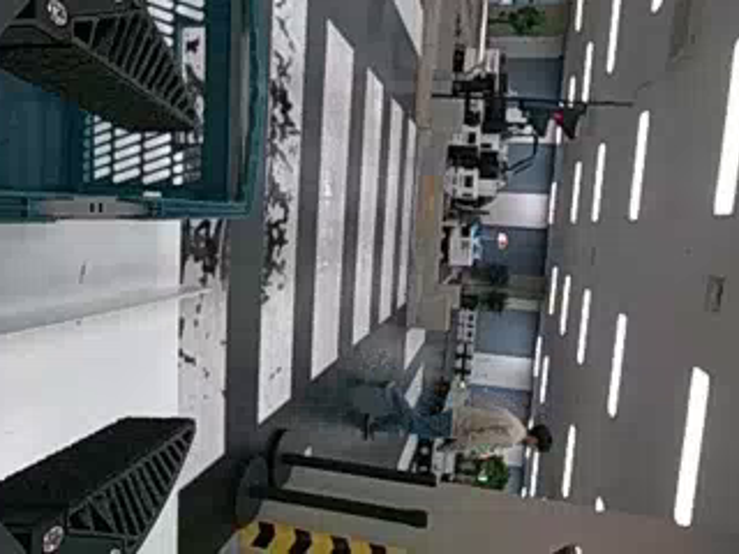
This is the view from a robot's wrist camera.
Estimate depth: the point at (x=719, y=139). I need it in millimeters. About 3700 mm.
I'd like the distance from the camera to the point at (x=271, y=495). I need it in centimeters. About 239.8 cm.
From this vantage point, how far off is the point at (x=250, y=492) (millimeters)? About 2411 mm.
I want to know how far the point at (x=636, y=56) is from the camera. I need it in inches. About 244.7 in.
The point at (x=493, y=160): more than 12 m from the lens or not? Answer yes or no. No.
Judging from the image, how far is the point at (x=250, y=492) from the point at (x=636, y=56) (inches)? About 264.0 in.
